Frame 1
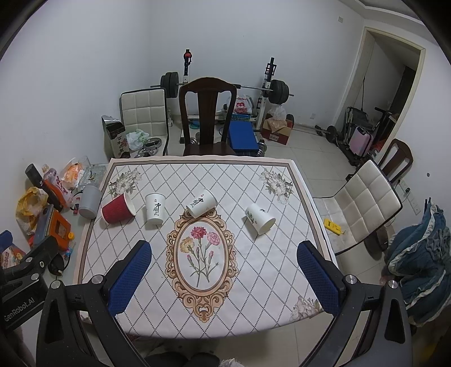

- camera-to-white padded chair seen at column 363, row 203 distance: 84.7 centimeters
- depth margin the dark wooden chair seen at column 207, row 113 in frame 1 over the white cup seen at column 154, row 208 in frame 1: 69.0 centimeters
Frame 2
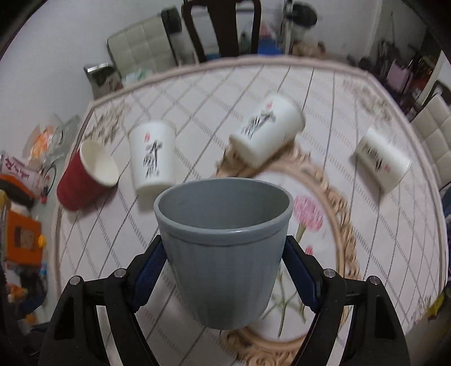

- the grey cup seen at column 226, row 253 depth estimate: 7.5 centimeters
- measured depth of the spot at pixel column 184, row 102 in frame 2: 29.8 centimeters
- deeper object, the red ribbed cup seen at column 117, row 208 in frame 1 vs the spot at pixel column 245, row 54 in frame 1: the spot at pixel column 245, row 54 in frame 1
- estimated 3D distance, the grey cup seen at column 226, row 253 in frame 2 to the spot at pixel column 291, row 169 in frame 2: 18.6 centimeters
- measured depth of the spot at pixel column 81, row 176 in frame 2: 18.1 centimeters
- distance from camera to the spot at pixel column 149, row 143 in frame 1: 128.8 centimeters
